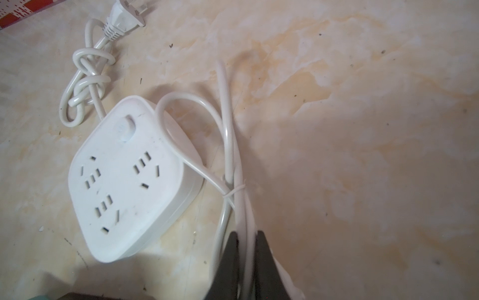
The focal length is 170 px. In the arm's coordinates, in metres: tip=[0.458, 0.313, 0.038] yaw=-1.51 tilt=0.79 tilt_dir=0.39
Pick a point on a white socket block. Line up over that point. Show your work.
White socket block: pixel (133, 188)
Where the gripper would land: (250, 233)
Error right in the picture ≈ -0.075 m
Error up in the picture ≈ 0.029 m
Picture right, in the arm's axes = (cos(yaw), sin(yaw)) = (cos(-1.51), sin(-1.51)) = (0.061, -0.998)
Picture up, in the arm's axes = (-sin(yaw), cos(yaw)) = (0.998, 0.061)
Move = error right · picture right + error up · picture up = -0.075 · (0.061, -0.998) + 0.029 · (0.998, 0.061) = (0.024, 0.077) m
Target = tip + move = (0.458, 0.313) + (0.024, 0.077) = (0.482, 0.390) m
Length of the move = √(0.024² + 0.077²) = 0.081 m
Lined up before the move (within 0.02 m)? 0.081 ≥ 0.02, so no
